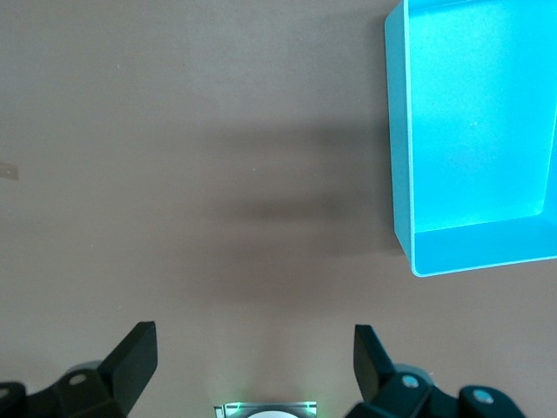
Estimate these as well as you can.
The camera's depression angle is 70°.
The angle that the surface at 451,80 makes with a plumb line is 90°.
